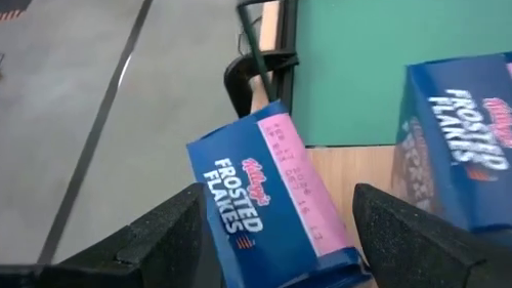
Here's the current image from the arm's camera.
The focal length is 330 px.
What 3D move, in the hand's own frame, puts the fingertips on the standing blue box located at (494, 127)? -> 6.4 centimetres to the right, 2.5 centimetres up, 0.1 centimetres back
